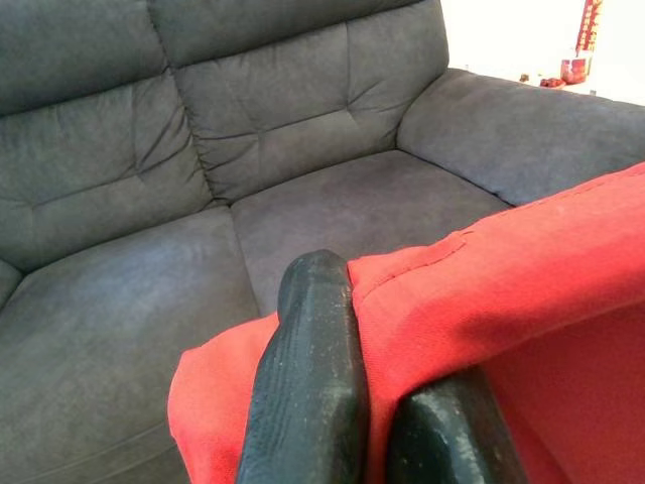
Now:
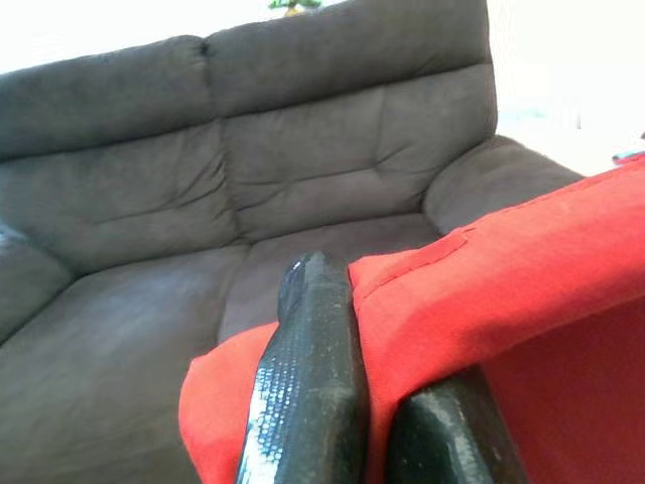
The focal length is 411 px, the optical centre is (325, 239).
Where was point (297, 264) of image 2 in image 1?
moved
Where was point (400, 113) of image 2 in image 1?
[367, 49]
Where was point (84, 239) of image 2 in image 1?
[27, 226]
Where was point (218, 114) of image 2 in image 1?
[171, 63]
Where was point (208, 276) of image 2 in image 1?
[206, 239]
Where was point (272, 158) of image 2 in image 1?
[242, 107]
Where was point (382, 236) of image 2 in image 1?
[375, 171]
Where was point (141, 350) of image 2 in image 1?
[174, 321]
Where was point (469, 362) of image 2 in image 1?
on the gripper
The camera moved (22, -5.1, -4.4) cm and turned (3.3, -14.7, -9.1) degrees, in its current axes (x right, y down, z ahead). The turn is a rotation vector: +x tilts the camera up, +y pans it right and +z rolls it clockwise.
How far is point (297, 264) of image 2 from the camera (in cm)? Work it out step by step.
Same point in image 1: it moved, so can't triangulate
Depth by eye ≈ 9.0 cm
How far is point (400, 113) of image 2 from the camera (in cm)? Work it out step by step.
Same point in image 1: (367, 49)
Lens distortion: small
With the camera's turn undone = (367, 49) rotated by (-3.3, 14.7, 9.1) degrees = (506, 83)
Shift in x = 506 - 400 = 106 px
Pixels from centre = 506 - 325 = 181 px
Depth = (focal length · move right - pixels from centre · move ahead) / shift = (411 · 22 - 181 · (-4.4)) / 106 = (9042 - (-796.4)) / 106 = 9838.4 / 106 = 92.8 cm
